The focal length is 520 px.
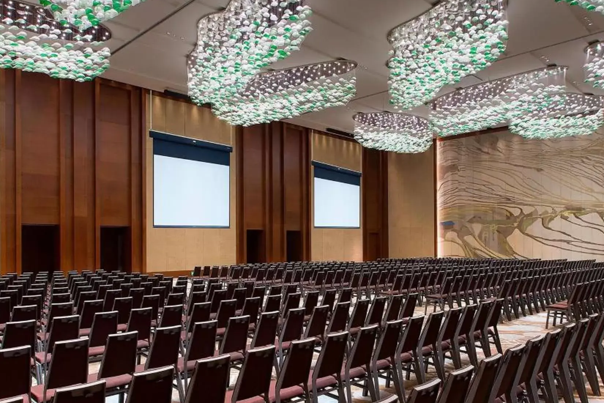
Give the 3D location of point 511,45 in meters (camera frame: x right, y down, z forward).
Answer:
(5.60, -4.11, 14.15)

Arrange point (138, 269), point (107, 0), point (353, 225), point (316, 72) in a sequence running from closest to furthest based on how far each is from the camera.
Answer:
point (107, 0) < point (316, 72) < point (138, 269) < point (353, 225)

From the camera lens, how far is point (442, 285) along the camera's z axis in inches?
393

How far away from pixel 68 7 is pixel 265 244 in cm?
1455

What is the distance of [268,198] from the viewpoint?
21890 millimetres

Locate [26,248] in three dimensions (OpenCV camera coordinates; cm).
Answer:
(-833, 146, 1596)

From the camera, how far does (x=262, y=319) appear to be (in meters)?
5.03

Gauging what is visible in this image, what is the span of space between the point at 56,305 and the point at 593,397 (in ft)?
20.0

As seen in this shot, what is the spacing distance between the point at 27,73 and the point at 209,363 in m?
15.4

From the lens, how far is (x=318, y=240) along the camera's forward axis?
24088 millimetres

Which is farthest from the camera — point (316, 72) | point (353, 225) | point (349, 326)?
point (353, 225)

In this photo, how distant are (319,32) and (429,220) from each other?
15.2 meters

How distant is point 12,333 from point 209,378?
93.4 inches

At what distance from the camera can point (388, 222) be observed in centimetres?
2786

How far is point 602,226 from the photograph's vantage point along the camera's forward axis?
20836 millimetres

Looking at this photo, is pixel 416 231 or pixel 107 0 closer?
pixel 107 0

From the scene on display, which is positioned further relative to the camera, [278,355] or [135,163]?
[135,163]

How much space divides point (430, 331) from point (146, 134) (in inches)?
587

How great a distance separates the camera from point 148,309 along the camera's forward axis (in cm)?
563

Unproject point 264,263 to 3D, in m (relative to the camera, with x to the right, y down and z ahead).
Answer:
(-1.15, 1.95, 15.96)

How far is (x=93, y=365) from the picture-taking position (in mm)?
5940

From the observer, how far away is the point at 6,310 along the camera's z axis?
633 centimetres
